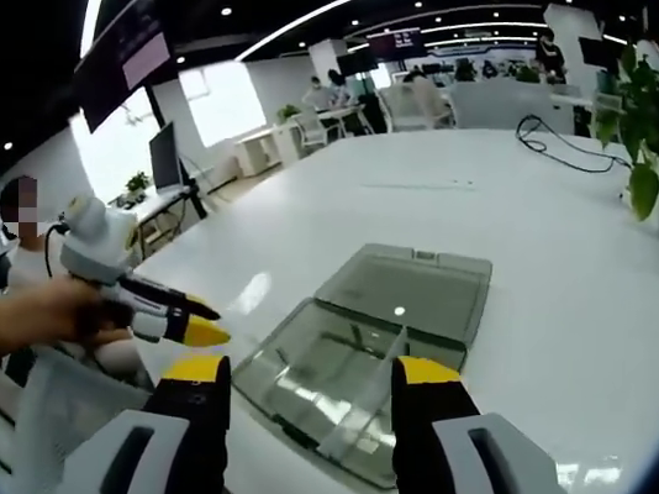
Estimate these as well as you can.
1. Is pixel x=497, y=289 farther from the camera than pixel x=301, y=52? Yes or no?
no
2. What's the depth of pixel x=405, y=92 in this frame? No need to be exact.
around 1.8 m
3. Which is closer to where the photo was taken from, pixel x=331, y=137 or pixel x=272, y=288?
pixel x=272, y=288
